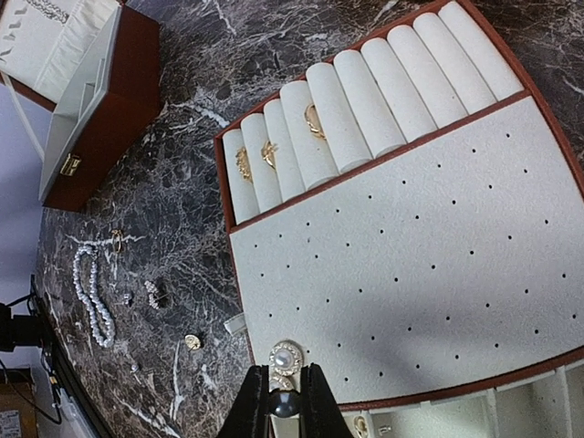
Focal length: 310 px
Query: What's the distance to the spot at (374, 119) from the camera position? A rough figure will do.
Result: 12 cm.
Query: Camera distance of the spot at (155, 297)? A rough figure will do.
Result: 22 cm.
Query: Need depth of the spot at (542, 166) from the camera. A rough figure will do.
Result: 8 cm.
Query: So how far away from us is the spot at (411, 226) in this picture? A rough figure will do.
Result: 11 cm.
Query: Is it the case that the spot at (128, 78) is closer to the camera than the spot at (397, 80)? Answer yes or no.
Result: No.
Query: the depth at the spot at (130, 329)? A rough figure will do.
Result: 25 cm.
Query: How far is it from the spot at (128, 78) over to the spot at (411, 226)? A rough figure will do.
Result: 28 cm.
